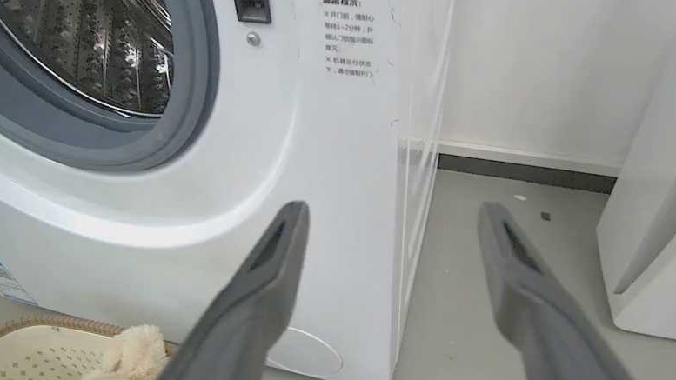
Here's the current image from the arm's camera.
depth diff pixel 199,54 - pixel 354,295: -9.7cm
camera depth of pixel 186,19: 29.5cm
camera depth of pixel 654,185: 49.1cm
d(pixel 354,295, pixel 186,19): 26.7cm
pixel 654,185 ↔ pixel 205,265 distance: 53.5cm
